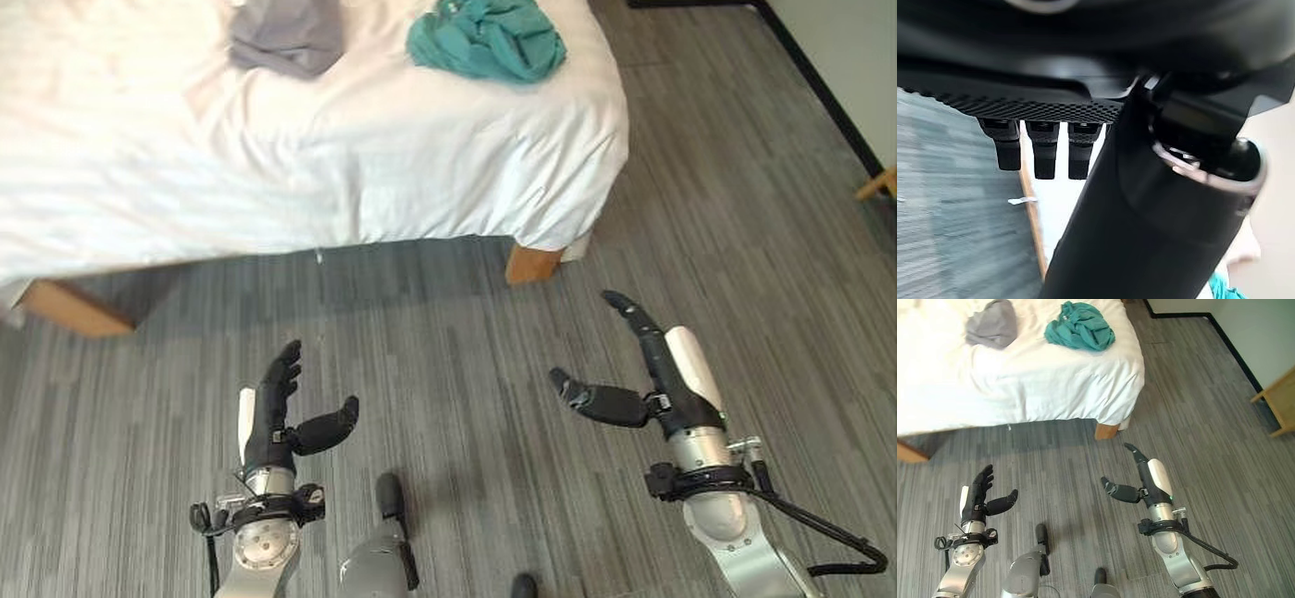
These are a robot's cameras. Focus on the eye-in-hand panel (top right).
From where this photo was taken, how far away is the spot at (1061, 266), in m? roughly 0.082 m
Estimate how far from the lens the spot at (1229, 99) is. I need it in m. roughly 0.074 m
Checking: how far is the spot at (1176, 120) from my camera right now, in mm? roughly 87 mm
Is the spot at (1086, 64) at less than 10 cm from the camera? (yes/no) yes
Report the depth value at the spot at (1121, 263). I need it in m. roughly 0.072 m
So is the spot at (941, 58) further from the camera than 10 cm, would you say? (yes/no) no
